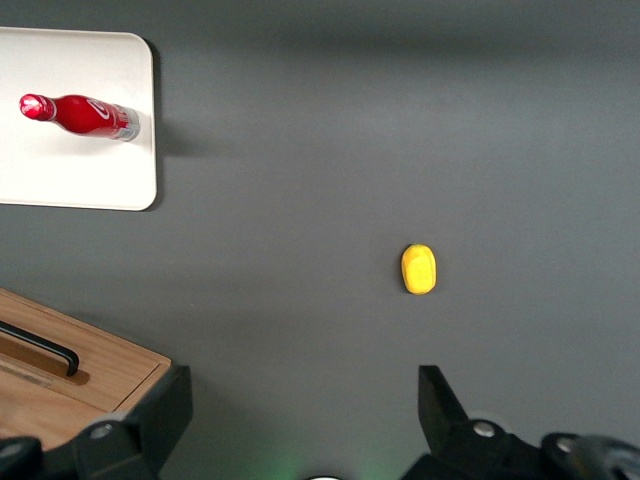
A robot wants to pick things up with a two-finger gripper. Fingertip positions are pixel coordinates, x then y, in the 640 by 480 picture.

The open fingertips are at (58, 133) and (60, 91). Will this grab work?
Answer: Yes

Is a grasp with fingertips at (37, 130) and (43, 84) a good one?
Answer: Yes

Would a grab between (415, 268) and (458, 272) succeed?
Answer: No

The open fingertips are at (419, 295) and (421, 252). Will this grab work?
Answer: No

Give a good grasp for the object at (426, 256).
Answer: [[394, 267], [438, 265]]

